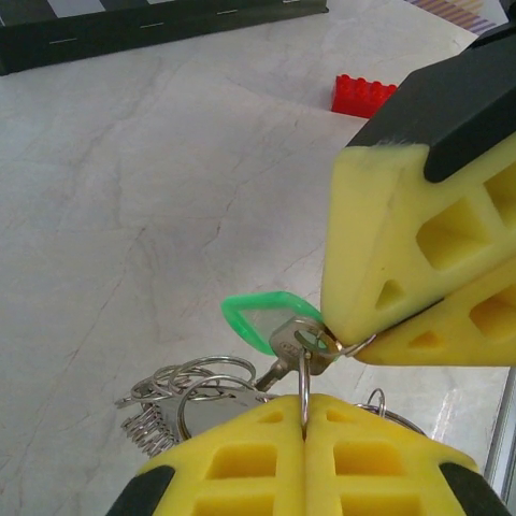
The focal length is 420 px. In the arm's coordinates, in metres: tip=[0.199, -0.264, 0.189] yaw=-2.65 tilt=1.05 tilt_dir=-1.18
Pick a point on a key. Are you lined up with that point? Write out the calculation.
Key: at (284, 343)
Where the gripper would land if lowered straight down: (249, 492)
Error right in the picture ≈ -0.006 m, after correcting for the viewing angle (in raw pixels, the point is right of the landing spot)
Error up in the picture ≈ 0.014 m
Picture right, in the arm's axes = (cos(yaw), sin(yaw)) = (cos(-2.65), sin(-2.65)) = (-0.882, -0.472)
Picture up, in the arm's axes = (-sin(yaw), cos(yaw)) = (0.472, -0.882)
Move = error right × picture right + error up × picture up = -0.006 × (-0.882, -0.472) + 0.014 × (0.472, -0.882) = (0.012, -0.010) m
New position = tip + move = (0.199, -0.264) + (0.012, -0.010) = (0.211, -0.274) m
Length of the move = √(0.012² + (-0.010)²) = 0.016 m
Lined up (within 0.02 m)? 0.016 < 0.02, so yes
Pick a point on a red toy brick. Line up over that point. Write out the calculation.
Red toy brick: at (358, 97)
Where the gripper would land if lowered straight down: (249, 492)
Error right in the picture ≈ 0.080 m
Error up in the picture ≈ 0.328 m
Picture right, in the arm's axes = (cos(yaw), sin(yaw)) = (cos(-2.65), sin(-2.65)) = (-0.882, -0.472)
Picture up, in the arm's axes = (-sin(yaw), cos(yaw)) = (0.472, -0.882)
Move = error right × picture right + error up × picture up = 0.080 × (-0.882, -0.472) + 0.328 × (0.472, -0.882) = (0.084, -0.327) m
New position = tip + move = (0.199, -0.264) + (0.084, -0.327) = (0.283, -0.591) m
Length of the move = √(0.084² + (-0.327)²) = 0.338 m
Lined up already (within 0.02 m)? 0.338 ≥ 0.02, so no
